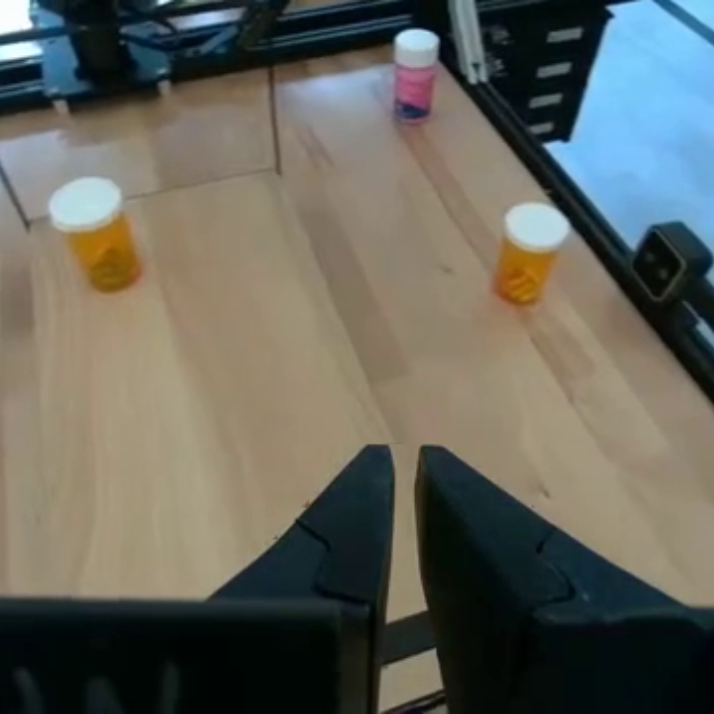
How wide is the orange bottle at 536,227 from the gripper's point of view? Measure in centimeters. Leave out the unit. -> 4.0
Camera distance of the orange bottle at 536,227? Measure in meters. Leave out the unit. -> 0.462
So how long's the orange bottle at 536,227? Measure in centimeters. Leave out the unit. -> 7.4
